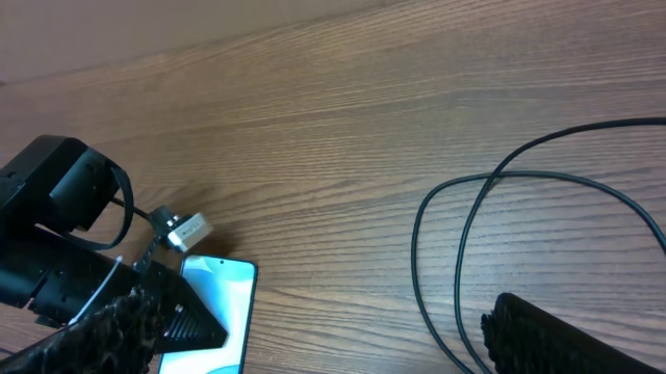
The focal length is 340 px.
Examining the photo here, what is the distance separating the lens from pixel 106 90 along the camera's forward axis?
1.941 feet

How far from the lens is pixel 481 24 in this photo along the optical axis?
396mm

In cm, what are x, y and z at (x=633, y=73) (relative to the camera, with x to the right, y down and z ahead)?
(29.2, -10.9, 32.2)

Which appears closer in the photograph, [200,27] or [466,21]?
[466,21]

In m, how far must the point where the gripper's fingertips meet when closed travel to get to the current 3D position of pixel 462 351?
0.24

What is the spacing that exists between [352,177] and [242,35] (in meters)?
0.32

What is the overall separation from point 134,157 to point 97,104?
17.4cm

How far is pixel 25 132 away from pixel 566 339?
0.84 metres

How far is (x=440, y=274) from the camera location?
311 millimetres

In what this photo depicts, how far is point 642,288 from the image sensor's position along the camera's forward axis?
0.856ft

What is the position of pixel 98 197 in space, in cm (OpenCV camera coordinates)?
(-19.4, 1.0, 28.1)

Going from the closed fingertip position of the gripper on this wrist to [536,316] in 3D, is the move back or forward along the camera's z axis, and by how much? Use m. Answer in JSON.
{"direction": "back", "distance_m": 0.018}

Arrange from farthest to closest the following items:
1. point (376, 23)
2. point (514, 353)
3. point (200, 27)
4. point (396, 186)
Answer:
point (200, 27), point (376, 23), point (396, 186), point (514, 353)

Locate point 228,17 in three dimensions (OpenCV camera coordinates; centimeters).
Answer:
(-15.2, -25.4, 50.4)

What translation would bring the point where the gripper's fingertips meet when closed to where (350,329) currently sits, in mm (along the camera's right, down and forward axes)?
(19, 101, 223)

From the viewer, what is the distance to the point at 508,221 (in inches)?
12.16

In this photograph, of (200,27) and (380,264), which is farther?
(200,27)

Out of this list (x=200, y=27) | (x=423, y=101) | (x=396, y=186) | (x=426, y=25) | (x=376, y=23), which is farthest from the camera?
(x=200, y=27)

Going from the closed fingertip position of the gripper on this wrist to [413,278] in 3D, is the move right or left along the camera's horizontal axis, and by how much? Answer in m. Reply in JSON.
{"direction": "right", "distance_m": 0.078}

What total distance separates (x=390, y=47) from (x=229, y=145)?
0.806 ft

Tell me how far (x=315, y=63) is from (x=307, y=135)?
111mm

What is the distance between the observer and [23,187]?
9.36 inches

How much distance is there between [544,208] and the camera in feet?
0.99

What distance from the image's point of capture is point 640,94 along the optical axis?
313 millimetres

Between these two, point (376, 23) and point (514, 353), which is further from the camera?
point (376, 23)

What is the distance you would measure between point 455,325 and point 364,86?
0.28 meters

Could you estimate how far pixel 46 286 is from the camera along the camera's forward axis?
0.805 feet
